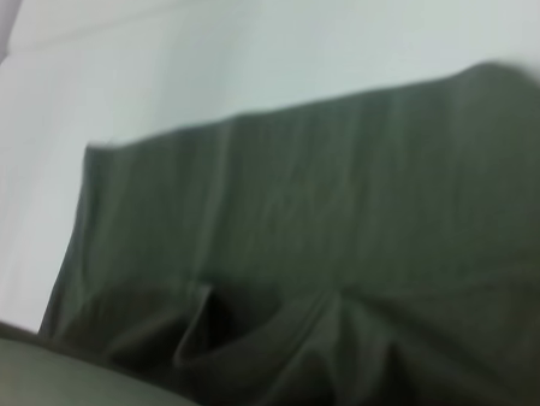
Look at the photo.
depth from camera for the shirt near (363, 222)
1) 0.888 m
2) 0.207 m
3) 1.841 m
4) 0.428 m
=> 4)
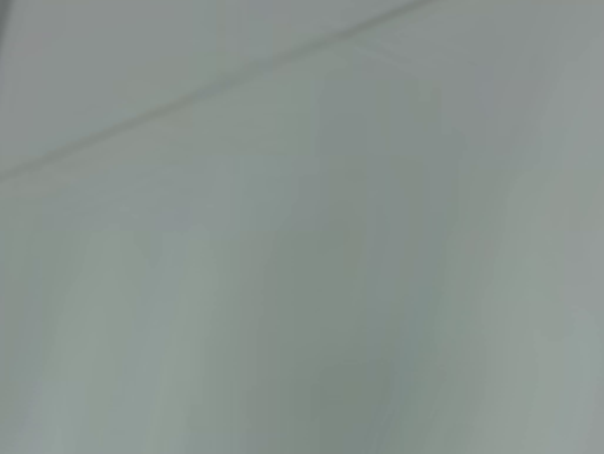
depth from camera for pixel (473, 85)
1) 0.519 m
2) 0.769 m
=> 1)
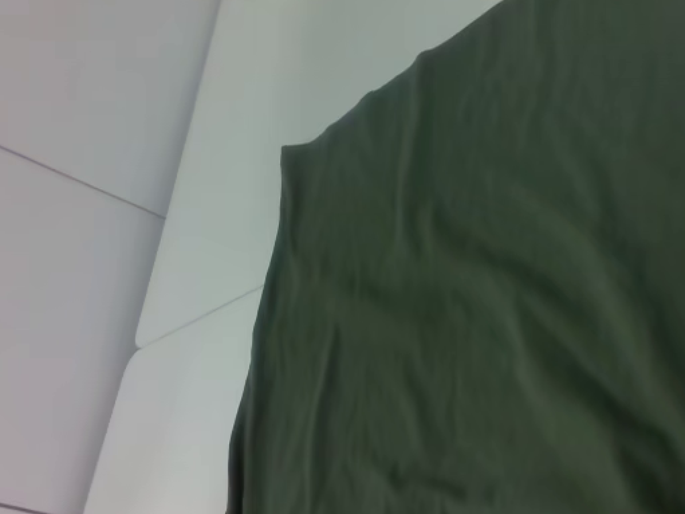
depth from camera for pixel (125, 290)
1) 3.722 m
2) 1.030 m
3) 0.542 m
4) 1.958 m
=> 2)
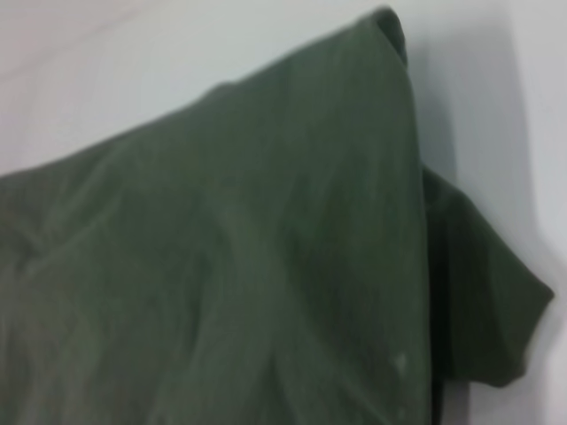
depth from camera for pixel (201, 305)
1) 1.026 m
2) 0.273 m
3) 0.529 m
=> 2)
